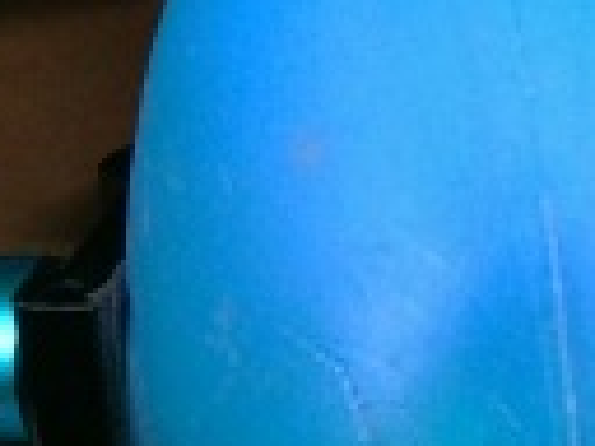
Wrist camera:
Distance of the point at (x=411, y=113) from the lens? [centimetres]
It's roughly 7.0 centimetres from the lens.

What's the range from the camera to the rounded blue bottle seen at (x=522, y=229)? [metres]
It's 0.066 metres away.

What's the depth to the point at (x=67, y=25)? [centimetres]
It's roughly 17.1 centimetres from the lens.

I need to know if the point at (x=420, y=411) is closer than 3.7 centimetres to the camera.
no

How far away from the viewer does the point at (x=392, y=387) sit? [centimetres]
It's about 6.6 centimetres away.

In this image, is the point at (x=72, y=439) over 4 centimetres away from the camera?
yes

